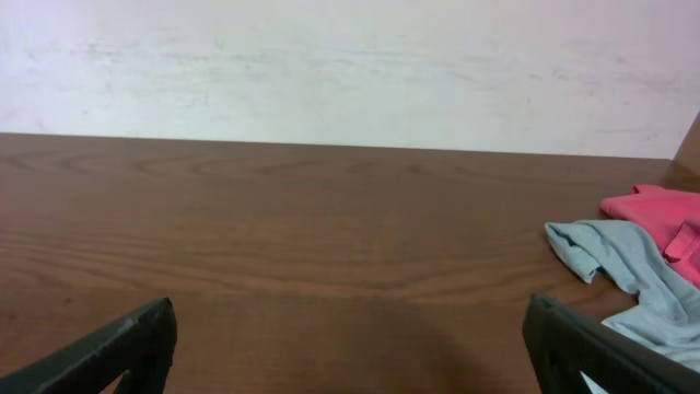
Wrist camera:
Ignoring sideways offset, the light-blue cloth garment at <598, 245> is ahead of the fingertips along the tool axis by 235 mm.
In the left-right direction, the light-blue cloth garment at <598, 245> is displaced from the claw by 256 mm to the right.
